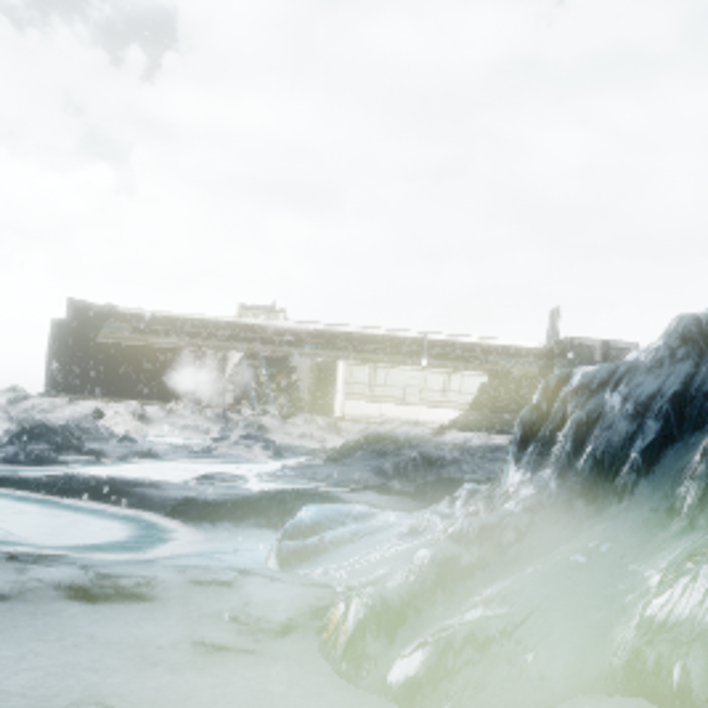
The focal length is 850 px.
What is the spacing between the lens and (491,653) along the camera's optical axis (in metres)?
6.73

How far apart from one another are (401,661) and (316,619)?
2.14 m

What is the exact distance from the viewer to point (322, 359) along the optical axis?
1638 inches

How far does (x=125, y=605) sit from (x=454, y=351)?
114 feet

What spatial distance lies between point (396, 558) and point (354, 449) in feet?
50.4

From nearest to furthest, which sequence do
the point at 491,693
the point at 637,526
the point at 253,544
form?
the point at 491,693 < the point at 637,526 < the point at 253,544

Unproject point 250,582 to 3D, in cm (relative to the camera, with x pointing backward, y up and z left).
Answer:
(-1042, -289, 125)

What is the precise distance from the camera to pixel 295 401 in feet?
160

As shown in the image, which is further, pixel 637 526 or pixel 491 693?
pixel 637 526

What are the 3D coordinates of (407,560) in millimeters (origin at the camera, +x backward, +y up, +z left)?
(-10664, -2716, -713)

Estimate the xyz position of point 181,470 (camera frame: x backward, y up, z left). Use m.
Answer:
(-26.19, -3.74, 5.15)

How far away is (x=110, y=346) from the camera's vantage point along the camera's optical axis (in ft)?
139

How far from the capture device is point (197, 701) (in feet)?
22.9

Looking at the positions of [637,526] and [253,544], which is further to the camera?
[253,544]

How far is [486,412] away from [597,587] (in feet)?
112

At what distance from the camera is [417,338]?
4399cm

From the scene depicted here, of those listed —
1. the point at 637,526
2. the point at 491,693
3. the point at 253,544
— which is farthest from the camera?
the point at 253,544

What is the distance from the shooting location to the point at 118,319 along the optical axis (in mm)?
44676

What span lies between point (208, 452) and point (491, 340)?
1975 centimetres

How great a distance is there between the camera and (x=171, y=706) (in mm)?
6808

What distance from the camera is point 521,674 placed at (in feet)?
21.0

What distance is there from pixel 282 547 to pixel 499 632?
5.84 metres
